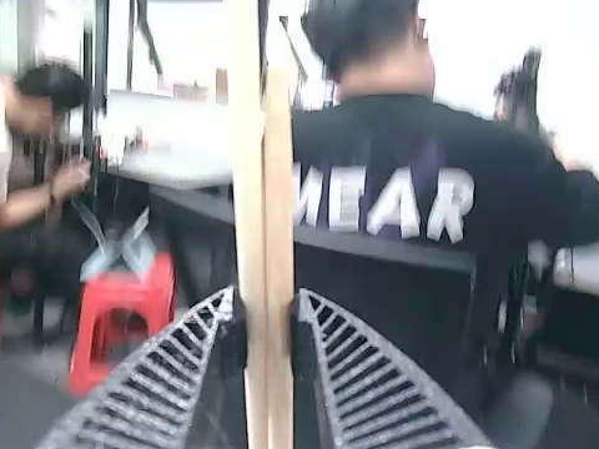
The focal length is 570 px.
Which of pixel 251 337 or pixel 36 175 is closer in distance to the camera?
pixel 251 337

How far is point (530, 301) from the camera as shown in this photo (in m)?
1.207

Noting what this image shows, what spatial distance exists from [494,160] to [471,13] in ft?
4.859

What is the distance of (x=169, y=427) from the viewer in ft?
0.283

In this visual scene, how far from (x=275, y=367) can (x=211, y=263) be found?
0.647 meters

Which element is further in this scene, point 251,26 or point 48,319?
point 48,319

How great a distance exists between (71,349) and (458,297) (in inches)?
76.37

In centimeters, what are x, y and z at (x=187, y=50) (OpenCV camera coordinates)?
(-52.8, -82.3, 265.5)

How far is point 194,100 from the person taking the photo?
2671 mm

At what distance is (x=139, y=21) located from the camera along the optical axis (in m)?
2.735

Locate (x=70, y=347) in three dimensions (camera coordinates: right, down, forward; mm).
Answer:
(-882, 473, 2214)

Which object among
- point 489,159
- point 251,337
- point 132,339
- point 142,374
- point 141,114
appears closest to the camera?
point 142,374

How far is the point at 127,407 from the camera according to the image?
8.9 centimetres

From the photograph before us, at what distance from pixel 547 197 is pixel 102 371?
1.643 metres

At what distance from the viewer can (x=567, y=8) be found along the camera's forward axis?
1.853 metres

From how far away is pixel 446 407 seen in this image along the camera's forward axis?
0.091 meters

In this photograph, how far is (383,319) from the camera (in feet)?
2.142

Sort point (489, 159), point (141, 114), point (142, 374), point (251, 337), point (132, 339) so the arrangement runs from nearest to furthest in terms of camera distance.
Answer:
point (142, 374) < point (251, 337) < point (489, 159) < point (132, 339) < point (141, 114)

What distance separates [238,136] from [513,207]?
0.680 metres

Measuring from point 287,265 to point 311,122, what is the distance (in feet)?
2.255

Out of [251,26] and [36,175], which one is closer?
[251,26]

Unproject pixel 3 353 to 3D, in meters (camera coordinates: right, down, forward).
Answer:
(-1.091, 0.475, 2.118)

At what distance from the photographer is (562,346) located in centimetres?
148.8
